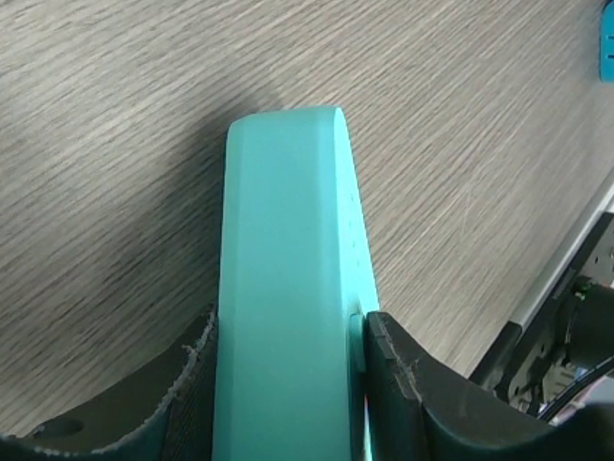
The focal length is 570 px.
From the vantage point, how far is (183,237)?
0.163 meters

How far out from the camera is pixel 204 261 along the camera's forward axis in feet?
0.561

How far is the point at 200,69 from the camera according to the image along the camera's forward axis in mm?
157

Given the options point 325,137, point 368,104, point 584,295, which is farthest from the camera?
point 584,295

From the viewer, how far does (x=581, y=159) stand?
1.304 feet

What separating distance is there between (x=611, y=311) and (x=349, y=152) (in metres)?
0.314

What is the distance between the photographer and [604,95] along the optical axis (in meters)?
0.406

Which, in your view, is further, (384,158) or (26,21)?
(384,158)

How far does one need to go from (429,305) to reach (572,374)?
0.213m

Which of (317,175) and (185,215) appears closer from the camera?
(317,175)

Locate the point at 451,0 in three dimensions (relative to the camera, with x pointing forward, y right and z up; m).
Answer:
(0.239, 0.060, 0.095)

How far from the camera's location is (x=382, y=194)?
9.09 inches

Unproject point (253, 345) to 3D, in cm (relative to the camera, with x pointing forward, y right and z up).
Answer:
(12.3, -1.2, -2.5)

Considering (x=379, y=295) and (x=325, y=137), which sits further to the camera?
(x=379, y=295)

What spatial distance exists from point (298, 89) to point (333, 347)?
0.315ft

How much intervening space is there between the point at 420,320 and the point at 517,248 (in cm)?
10.5

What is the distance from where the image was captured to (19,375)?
0.446 ft

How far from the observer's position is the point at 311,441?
0.366ft

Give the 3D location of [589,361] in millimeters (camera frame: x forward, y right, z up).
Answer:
(393, 197, -91)

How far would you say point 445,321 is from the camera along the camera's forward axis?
0.293 meters

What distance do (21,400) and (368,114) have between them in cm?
14.7

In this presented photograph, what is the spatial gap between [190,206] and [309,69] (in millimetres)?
62

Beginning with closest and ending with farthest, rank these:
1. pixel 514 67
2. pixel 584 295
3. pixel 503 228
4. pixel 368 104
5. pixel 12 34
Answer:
pixel 12 34
pixel 368 104
pixel 514 67
pixel 503 228
pixel 584 295
